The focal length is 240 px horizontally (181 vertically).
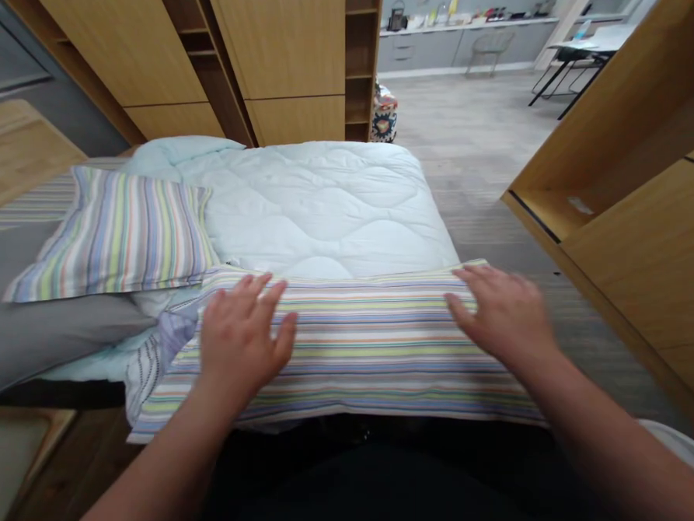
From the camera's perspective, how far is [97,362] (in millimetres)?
489

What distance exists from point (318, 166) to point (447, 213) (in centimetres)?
92.4

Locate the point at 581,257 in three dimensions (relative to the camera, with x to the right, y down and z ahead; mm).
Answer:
(1065, -24, 1205)

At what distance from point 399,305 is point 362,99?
1991mm

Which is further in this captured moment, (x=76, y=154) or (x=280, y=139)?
(x=280, y=139)

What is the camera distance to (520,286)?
354 millimetres

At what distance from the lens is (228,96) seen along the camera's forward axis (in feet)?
4.684

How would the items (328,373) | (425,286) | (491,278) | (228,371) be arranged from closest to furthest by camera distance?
(228,371), (491,278), (328,373), (425,286)

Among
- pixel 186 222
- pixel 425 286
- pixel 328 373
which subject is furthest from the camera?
pixel 186 222

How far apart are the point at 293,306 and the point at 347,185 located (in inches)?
31.38

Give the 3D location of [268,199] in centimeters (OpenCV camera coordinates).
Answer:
(-32.8, -33.4, 95.4)

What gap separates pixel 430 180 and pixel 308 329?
189.9cm

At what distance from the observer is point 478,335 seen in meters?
0.326

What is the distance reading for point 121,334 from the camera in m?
0.493

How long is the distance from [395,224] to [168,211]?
733mm

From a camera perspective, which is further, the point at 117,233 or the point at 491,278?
the point at 117,233

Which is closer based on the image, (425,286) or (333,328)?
(333,328)

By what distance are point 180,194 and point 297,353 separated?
0.824 metres

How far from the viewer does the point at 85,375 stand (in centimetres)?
48.3

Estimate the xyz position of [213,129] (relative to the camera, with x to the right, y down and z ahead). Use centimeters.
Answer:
(-97.1, -125.6, 160.3)

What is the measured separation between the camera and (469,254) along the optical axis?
1383mm

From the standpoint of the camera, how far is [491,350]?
31.6 cm

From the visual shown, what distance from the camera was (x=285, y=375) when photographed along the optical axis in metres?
0.401
